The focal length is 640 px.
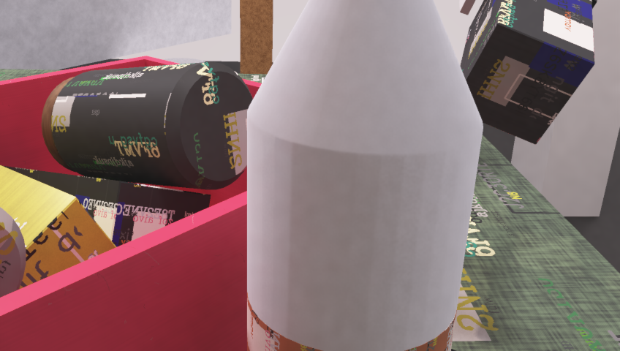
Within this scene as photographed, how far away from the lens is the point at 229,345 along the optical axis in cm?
33.0

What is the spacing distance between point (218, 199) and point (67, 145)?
17.8 cm

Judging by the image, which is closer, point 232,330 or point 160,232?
point 160,232

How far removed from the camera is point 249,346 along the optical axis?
26.7cm

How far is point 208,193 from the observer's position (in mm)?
596

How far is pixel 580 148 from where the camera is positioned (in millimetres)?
2460

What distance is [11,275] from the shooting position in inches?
11.24

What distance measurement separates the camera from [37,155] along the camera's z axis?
53.7cm

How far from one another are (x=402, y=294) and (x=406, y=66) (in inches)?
3.10

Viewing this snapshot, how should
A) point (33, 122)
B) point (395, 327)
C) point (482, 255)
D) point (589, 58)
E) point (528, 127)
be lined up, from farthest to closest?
point (482, 255) > point (33, 122) > point (528, 127) > point (589, 58) > point (395, 327)

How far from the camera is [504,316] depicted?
1.736 ft

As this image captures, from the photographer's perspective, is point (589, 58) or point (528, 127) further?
point (528, 127)

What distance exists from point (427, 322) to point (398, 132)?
0.251 ft

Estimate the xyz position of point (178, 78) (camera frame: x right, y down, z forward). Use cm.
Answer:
(-7.8, -5.7, 38.0)

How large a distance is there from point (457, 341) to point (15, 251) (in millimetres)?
337

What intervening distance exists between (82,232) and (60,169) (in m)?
0.24

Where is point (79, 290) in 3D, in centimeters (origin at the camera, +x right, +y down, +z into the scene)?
(-8.8, 4.4, 24.4)

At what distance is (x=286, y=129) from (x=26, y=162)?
0.39 metres

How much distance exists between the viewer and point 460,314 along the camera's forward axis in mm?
530

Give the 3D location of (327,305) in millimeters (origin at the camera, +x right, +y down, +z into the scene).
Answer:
(6, 46, 225)

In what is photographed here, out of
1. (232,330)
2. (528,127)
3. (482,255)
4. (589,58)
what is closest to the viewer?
(232,330)

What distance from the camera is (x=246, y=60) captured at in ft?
8.21

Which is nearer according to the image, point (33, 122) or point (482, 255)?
point (33, 122)
